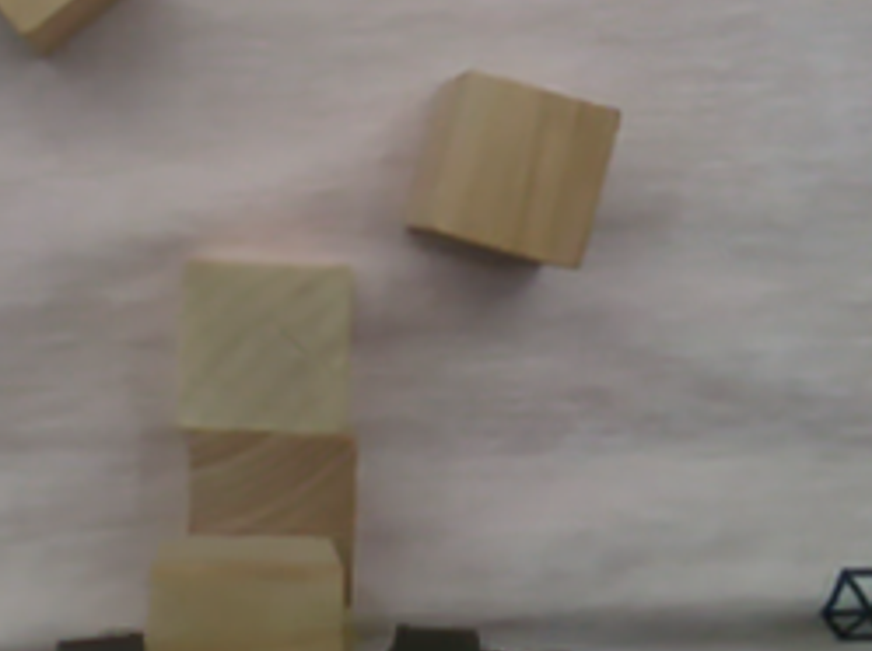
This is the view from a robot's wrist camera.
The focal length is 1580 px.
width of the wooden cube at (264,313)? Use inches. 1.2
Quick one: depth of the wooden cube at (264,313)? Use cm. 27.9
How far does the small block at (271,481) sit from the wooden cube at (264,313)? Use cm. 3.0
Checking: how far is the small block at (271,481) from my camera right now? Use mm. 278
